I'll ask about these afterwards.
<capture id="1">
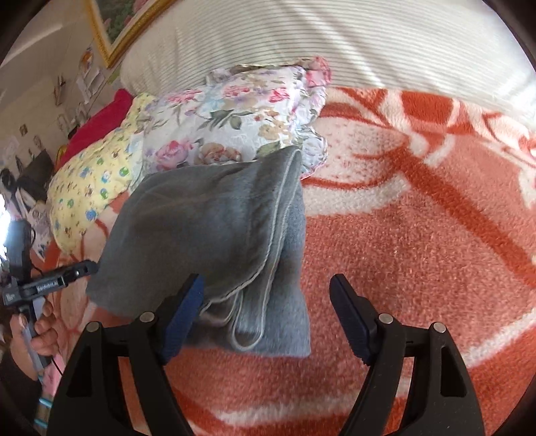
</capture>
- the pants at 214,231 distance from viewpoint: 0.181 metres
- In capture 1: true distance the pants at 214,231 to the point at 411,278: 0.181 metres
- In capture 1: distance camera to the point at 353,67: 0.283 metres
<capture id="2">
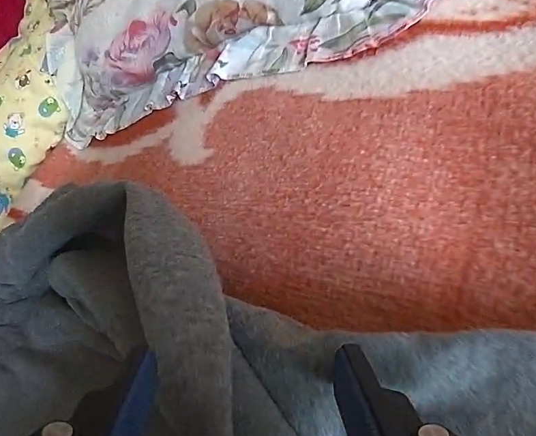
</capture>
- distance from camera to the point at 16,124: 0.454 metres
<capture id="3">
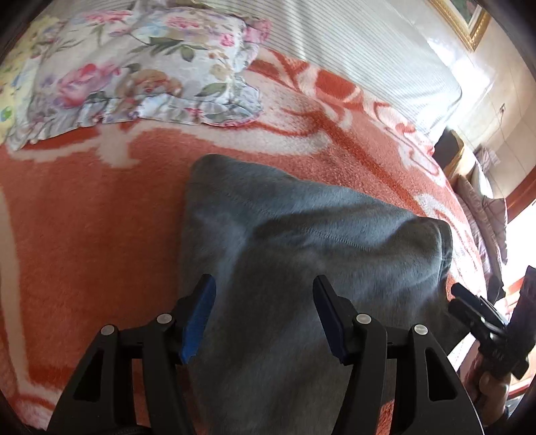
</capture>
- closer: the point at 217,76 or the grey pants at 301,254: the grey pants at 301,254
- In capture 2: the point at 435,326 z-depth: 0.159 metres
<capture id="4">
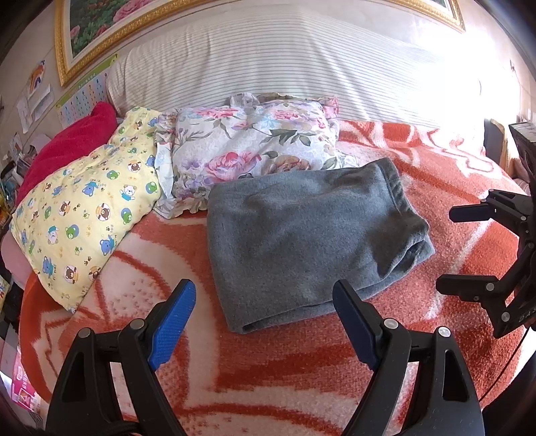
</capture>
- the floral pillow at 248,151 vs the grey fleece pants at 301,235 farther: the floral pillow
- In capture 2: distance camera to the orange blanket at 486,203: 0.170 metres
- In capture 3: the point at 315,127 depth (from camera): 0.324 metres
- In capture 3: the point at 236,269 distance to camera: 0.141 metres
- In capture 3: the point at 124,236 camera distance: 0.156 metres
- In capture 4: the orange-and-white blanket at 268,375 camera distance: 0.180 metres
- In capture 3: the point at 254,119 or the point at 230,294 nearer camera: the point at 230,294
